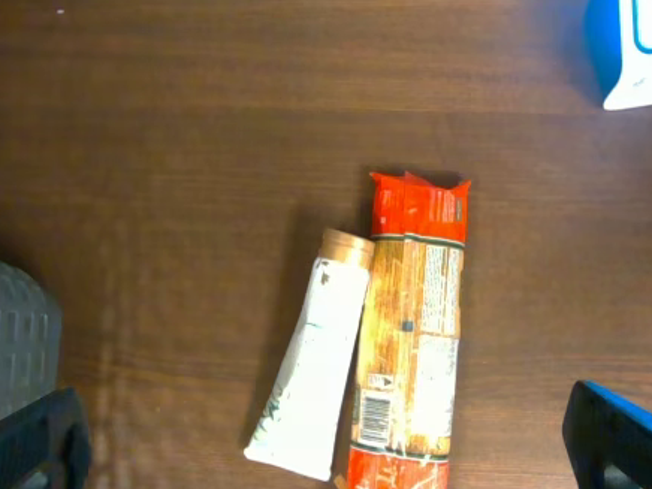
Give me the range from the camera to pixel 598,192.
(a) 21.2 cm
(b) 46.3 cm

b

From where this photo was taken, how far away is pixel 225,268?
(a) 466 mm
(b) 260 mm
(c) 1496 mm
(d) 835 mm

a

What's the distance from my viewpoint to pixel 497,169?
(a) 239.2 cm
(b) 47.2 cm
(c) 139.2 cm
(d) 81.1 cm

b

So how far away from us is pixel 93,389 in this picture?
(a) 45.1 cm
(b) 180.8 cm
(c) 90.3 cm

a

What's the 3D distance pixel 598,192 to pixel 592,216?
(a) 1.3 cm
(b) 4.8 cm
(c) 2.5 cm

c

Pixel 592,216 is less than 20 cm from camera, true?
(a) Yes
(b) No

b

